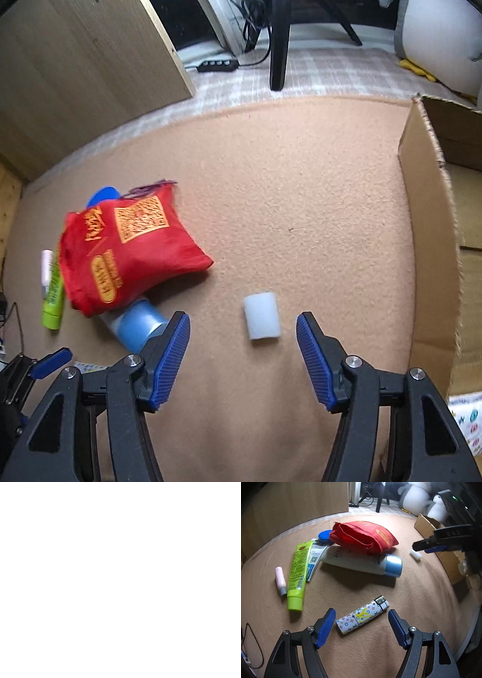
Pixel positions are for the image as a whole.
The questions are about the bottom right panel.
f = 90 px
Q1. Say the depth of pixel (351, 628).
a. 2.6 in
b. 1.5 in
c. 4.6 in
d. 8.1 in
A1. c

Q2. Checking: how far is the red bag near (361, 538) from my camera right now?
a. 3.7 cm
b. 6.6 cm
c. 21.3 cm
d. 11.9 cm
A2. d

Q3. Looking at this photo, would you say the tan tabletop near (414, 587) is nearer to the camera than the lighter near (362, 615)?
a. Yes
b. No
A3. b

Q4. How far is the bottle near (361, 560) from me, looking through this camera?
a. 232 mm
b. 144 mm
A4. b

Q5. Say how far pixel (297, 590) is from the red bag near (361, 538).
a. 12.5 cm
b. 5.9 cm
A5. a

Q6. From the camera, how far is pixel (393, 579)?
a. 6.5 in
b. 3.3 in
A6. a

